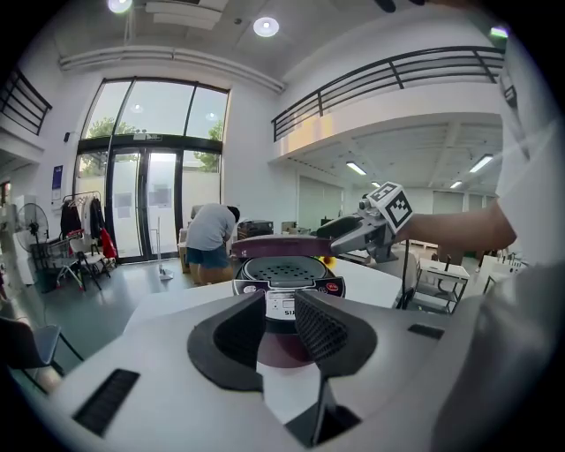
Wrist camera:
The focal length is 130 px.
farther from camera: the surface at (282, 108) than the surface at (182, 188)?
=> Yep
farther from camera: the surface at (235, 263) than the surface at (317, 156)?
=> Nope
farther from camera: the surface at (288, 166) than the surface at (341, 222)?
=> Yep
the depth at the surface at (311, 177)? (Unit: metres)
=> Approximately 4.63 m
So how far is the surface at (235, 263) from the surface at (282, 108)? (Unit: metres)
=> Approximately 4.39 m
